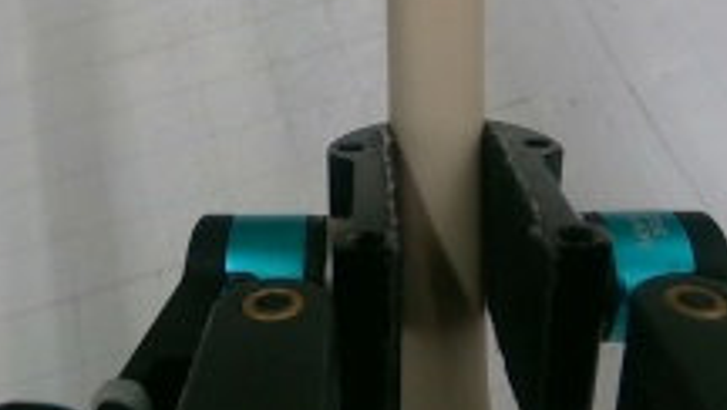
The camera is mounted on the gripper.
Estimate depth: the point at (385, 294). Reply in plain English. The z-distance from the camera to the point at (385, 294) is 7.8 cm.
distance from camera to the point at (227, 42)? Reply in plain English. Seen from the camera, the point at (227, 42) lies at a depth of 24.0 cm.
please estimate depth for the point at (119, 247)
Reply in plain English. Seen from the camera, the point at (119, 247) lies at a depth of 21.1 cm.
Estimate, in the real 3D scene, the distance from the point at (129, 280) to the point at (301, 297). Reply in plain English. The straight-line distance between the point at (129, 280) and the point at (301, 297) is 15.0 cm.
Distance of the point at (129, 280) from the lens? Reply in plain English. The distance between the lens and the point at (129, 280) is 20.7 cm.
Give me the range from the camera to the point at (52, 294). Reply in plain English. Relative to the camera, the point at (52, 294) sits at a depth of 20.7 cm.
depth from camera for the point at (301, 297)
Reply in plain English. From the lens, the point at (301, 297) is about 7.0 cm away.
how far away is the point at (52, 294) from the point at (405, 173)
Reply in plain English. The Euclidean distance from the point at (405, 173) to the point at (52, 294) measures 13.9 cm.
